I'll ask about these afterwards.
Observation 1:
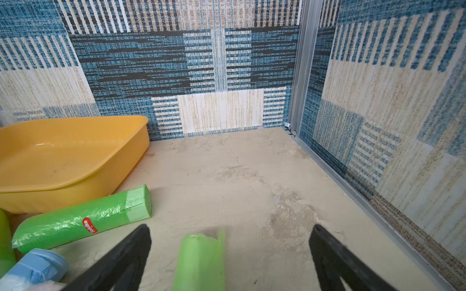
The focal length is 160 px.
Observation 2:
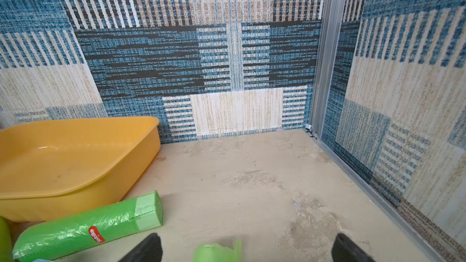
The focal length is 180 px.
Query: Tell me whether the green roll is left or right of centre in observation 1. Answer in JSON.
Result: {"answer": "left"}
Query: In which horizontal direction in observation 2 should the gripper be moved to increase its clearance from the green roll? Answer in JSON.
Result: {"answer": "right"}
